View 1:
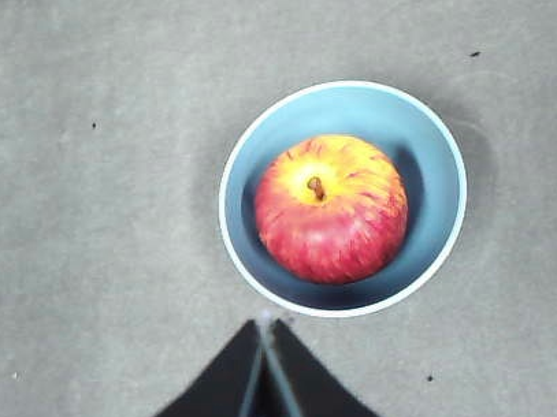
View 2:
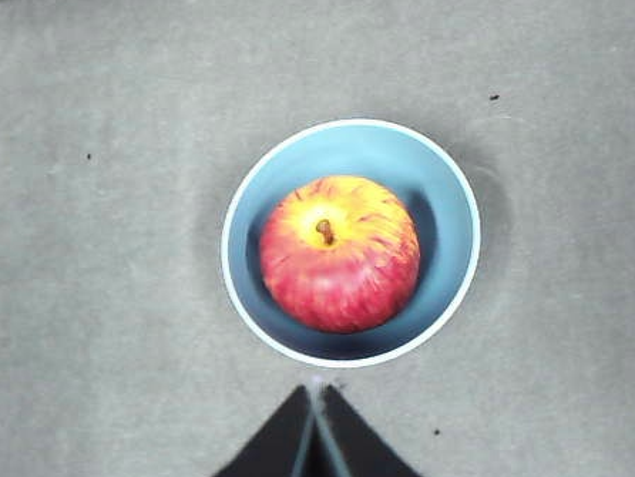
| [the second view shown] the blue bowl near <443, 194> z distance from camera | 311mm |
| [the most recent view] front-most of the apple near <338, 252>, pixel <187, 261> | The apple near <338, 252> |
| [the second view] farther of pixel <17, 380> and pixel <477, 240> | Pixel <17, 380> |
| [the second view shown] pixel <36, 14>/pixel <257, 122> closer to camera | Pixel <257, 122> |
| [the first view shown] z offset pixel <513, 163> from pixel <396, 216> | 47mm |
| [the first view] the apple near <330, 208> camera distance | 286mm |
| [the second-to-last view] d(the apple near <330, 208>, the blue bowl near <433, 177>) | 62mm |
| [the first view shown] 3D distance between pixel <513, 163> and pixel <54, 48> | 323mm |
